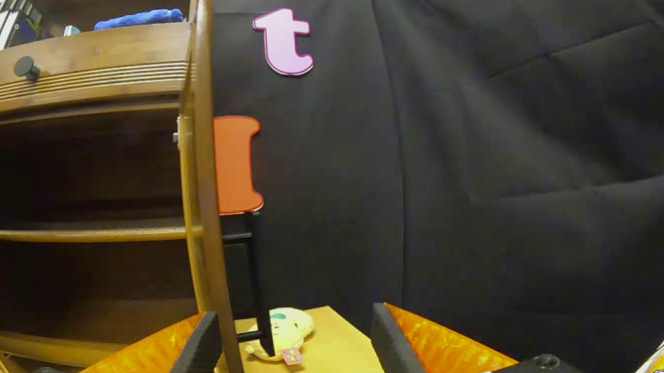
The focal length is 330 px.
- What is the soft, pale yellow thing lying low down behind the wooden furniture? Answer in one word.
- Plush
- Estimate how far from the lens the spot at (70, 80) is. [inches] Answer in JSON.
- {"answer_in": 14}
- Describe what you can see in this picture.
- A wooden cabinet with open shelves stands on the left in front of a black fabric backdrop, with a pink letter 't' and an orange-red letter shape on the backdrop, a pale yellow plush toy below, and orange-lined gripper fingers at the bottom.
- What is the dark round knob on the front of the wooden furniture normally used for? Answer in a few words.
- Pulling the drawer open
